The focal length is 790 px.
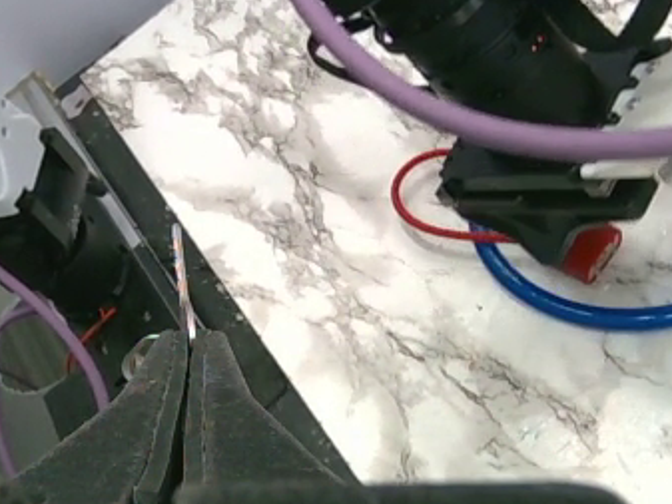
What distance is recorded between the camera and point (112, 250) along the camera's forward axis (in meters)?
0.554

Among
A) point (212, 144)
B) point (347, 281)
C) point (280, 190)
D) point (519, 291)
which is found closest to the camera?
point (519, 291)

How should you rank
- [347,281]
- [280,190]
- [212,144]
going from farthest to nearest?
[212,144] > [280,190] > [347,281]

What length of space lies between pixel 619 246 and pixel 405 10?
0.716 feet

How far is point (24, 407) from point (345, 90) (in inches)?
13.17

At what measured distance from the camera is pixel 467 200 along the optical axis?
0.390 metres

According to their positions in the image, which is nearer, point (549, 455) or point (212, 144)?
point (549, 455)

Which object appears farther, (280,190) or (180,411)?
(280,190)

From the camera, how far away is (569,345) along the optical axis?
1.464 ft

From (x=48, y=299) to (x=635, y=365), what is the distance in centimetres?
37.3

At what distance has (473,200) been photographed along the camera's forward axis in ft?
1.272

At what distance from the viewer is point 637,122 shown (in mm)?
320

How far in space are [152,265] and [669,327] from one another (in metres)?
0.342

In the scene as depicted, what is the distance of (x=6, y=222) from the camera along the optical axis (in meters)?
0.450

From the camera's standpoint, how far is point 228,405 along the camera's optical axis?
0.103m

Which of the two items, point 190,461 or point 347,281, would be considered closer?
point 190,461

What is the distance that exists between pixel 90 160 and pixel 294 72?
0.657ft

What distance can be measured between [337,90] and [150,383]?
511mm

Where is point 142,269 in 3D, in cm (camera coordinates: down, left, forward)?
(1.3, 14.5, 57.2)

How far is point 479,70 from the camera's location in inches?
12.75

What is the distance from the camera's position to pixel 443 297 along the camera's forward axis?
0.485m

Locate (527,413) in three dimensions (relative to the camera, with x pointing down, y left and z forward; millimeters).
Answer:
(86, -100, 436)

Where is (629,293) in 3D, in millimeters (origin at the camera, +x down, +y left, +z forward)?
(23, -157, 450)
